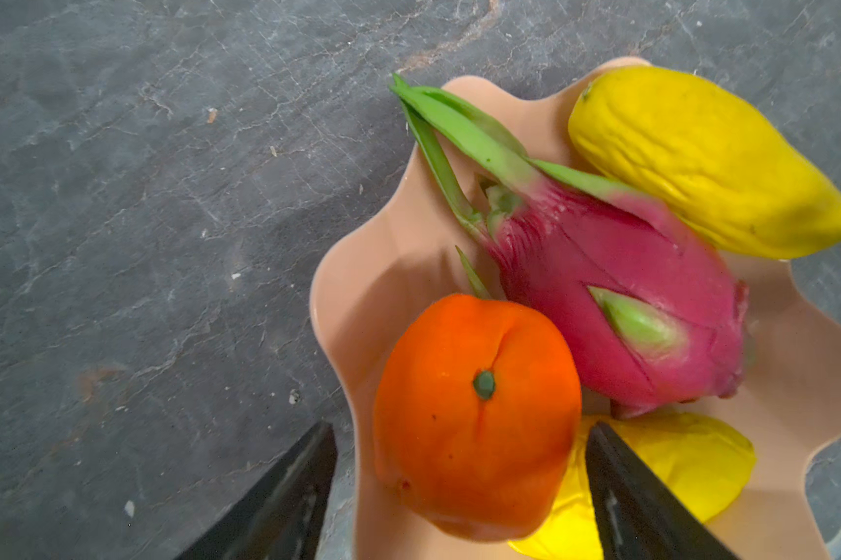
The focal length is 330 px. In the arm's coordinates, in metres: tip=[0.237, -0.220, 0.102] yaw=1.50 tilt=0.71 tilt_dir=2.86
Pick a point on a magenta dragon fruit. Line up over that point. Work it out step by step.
Magenta dragon fruit: at (618, 297)
Spot straight below the gripper: (453, 446)
Offset right in the image ≈ 0.061 m
Offset up in the image ≈ 0.040 m
Image right, in the arm's axes = (cos(yaw), sin(yaw)) = (cos(1.50), sin(1.50)) = (0.071, 0.997)
Image up, in the arm's axes = (-sin(yaw), cos(yaw)) = (-0.997, 0.071)
Move = offset right × image right + offset up × image up = 0.061 × (0.071, 0.997) + 0.040 × (-0.997, 0.071) = (-0.036, 0.064) m
New position = tip + move = (0.237, -0.220) + (-0.036, 0.064) = (0.201, -0.156) m
Distance to move = √((-0.036)² + 0.064²) = 0.073 m
Already lined up (within 0.02 m)? 0.073 ≥ 0.02, so no
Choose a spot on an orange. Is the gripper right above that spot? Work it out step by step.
Orange: at (476, 414)
Spot straight below the gripper: (453, 446)
Offset right in the image ≈ 0.004 m
Offset up in the image ≈ 0.009 m
Image right, in the arm's axes = (cos(yaw), sin(yaw)) = (cos(1.50), sin(1.50)) = (0.071, 0.997)
Image up, in the arm's axes = (-sin(yaw), cos(yaw)) = (-0.997, 0.071)
Move = offset right × image right + offset up × image up = 0.004 × (0.071, 0.997) + 0.009 × (-0.997, 0.071) = (-0.009, 0.005) m
New position = tip + move = (0.237, -0.220) + (-0.009, 0.005) = (0.228, -0.215) m
Distance to move = √((-0.009)² + 0.005²) = 0.010 m
Lined up (within 0.02 m)? 0.010 < 0.02, so yes
